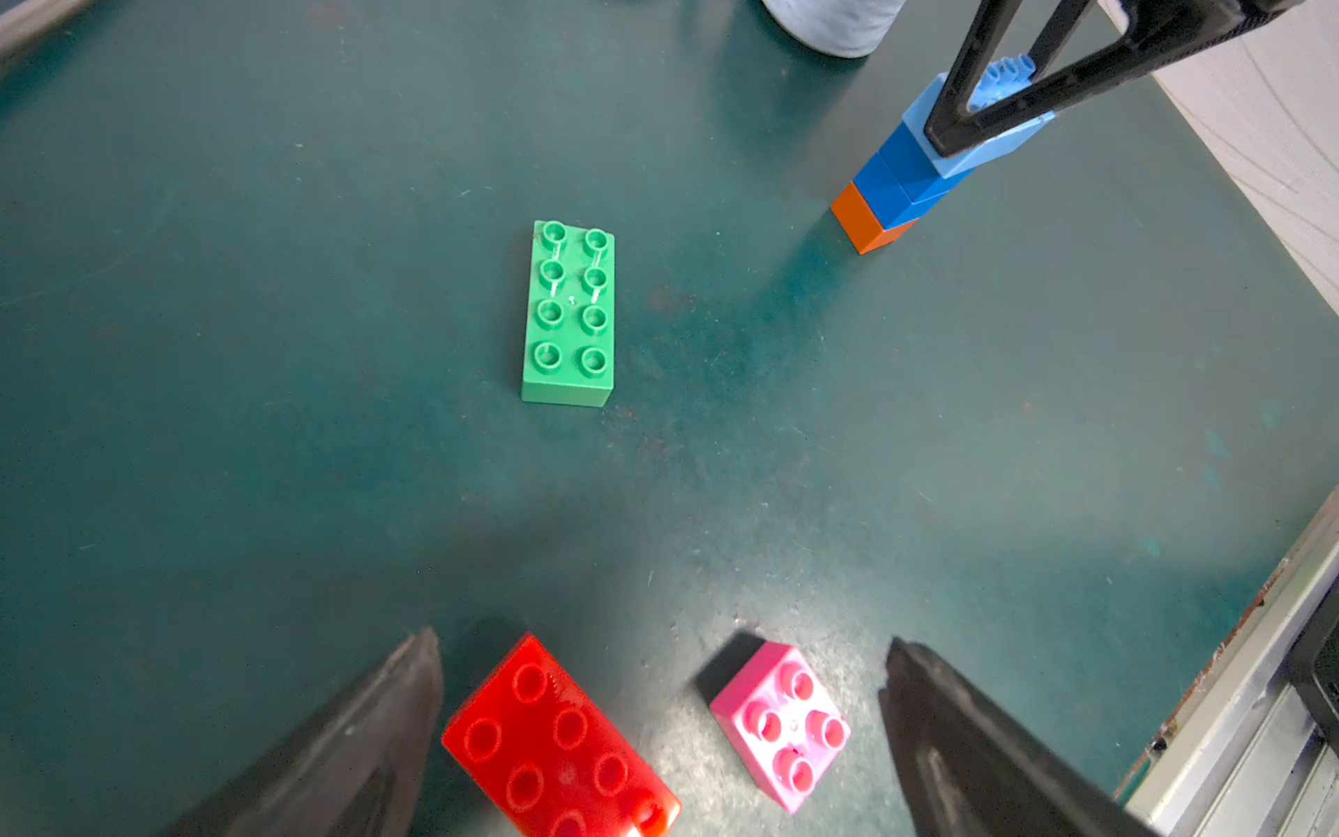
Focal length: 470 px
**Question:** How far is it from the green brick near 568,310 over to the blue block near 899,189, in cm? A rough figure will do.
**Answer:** 17 centimeters

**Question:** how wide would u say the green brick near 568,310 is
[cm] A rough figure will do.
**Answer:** 3 centimeters

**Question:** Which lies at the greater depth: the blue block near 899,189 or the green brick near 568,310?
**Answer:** the blue block

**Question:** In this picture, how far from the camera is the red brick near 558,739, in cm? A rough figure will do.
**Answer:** 13 centimeters

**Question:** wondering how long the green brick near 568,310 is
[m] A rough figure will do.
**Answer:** 0.07 meters

